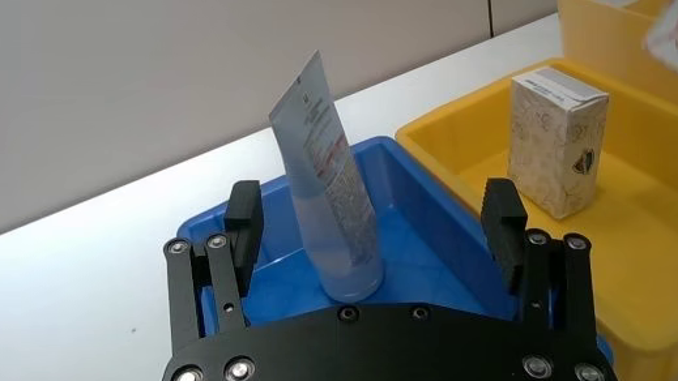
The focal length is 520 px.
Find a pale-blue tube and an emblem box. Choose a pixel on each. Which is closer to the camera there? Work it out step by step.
Pale-blue tube: at (327, 180), depth ≈ 26.7 cm
Emblem box: at (558, 141), depth ≈ 34.4 cm
Comparison: 26.7 < 34.4
Closer to the camera: pale-blue tube
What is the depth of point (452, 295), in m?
0.334
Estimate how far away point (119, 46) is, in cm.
45.1
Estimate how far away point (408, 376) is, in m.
0.107
